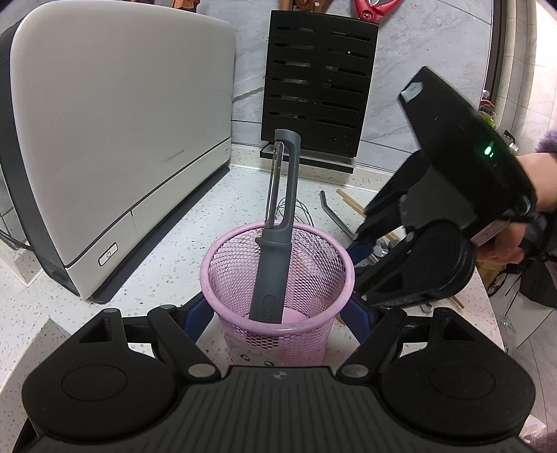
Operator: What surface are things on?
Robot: A speckled white counter
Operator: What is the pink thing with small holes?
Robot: A mesh holder
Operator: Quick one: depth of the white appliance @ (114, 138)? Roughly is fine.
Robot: 189 mm
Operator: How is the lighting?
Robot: The scene is bright and evenly lit.
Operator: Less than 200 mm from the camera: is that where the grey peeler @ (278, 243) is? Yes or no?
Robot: yes
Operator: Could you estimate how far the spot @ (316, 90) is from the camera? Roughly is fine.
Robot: 354 mm
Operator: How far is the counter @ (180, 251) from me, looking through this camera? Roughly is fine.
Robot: 291 mm
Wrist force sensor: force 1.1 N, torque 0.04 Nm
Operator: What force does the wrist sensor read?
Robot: 1.1 N
